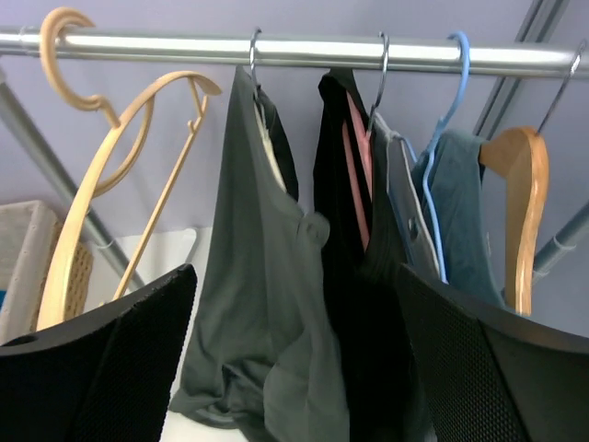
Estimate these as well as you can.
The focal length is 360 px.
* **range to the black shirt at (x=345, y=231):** 34.3 cm
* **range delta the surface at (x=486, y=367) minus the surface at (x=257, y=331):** -52.3 cm
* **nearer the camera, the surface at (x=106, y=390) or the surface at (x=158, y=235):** the surface at (x=106, y=390)
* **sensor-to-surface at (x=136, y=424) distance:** 9.5 cm
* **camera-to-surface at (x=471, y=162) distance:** 36.8 cm
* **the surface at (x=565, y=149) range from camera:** 51.8 cm
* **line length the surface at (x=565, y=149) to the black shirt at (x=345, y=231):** 40.2 cm
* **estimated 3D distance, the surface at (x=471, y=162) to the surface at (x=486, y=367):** 33.5 cm
